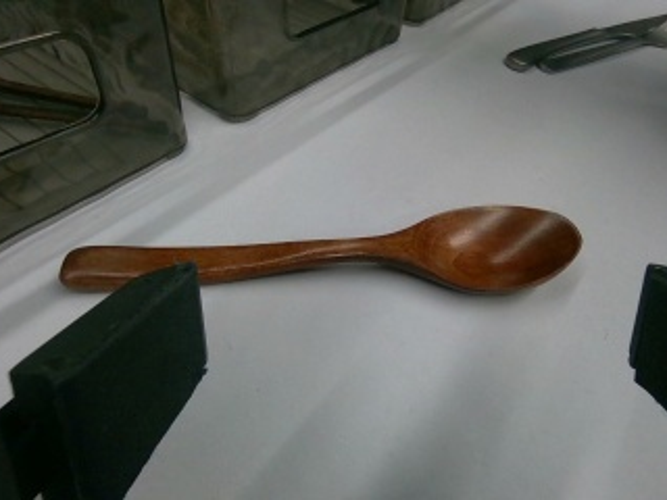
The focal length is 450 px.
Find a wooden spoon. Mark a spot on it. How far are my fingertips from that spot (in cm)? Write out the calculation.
Where the fingertips would meet: at (416, 280), depth ≈ 11.4 cm
Wooden spoon: at (353, 251), depth ≈ 16.4 cm
Ahead = object depth − fingertip depth = 16.4 − 11.4 = 5.0 cm
Right of the fingertips ≈ -1.8 cm
Down from the fingertips ≈ -0.7 cm
Total distance = √(ahead² + right² + down²) = √(5.0² + (-1.8)² + (-0.7)²) = 5.4 cm
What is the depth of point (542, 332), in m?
0.167
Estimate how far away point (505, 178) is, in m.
0.223
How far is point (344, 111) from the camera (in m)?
0.240
